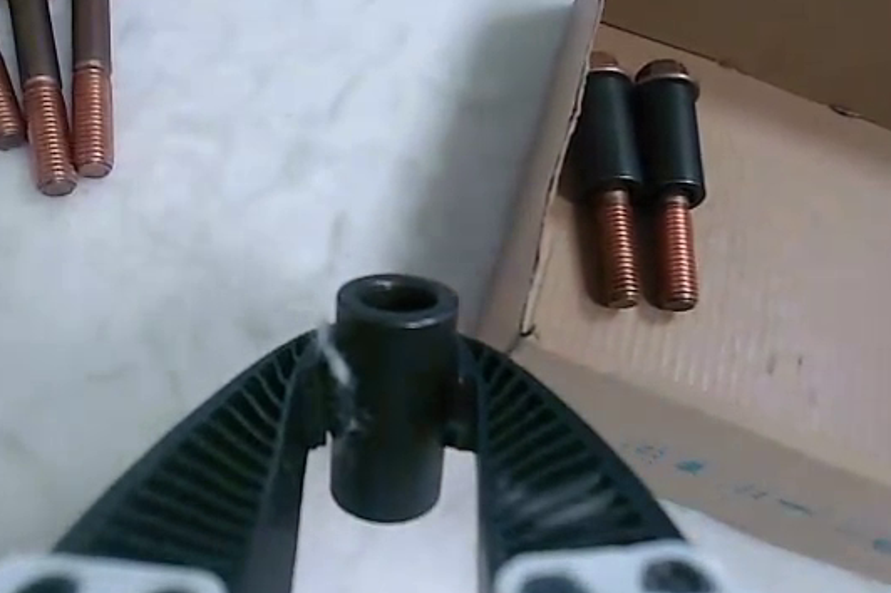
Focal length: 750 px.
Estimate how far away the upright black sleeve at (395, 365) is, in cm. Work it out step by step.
Physical size ~ 4.2 cm
Opposite edges: (394, 273), (397, 521)
Size in pixels = sqrt((397 - 394)**2 + (521 - 273)**2) = 248 px
Distance = focal length * physical size / size in pixels = 750 * 4.2 / 248 = 12.7 cm
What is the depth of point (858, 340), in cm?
21.5
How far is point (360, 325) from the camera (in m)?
0.117
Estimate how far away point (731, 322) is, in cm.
21.0
